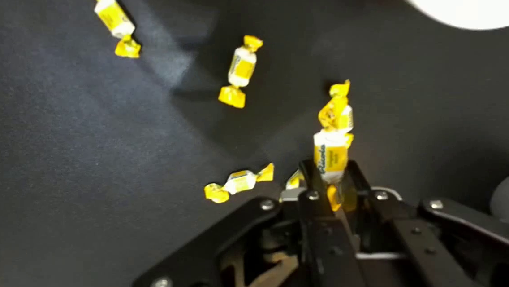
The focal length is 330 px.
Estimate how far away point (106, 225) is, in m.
0.289
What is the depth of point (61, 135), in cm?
25.2
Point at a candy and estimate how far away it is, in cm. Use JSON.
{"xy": [232, 97], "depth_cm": 25.3}
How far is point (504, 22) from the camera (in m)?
0.193
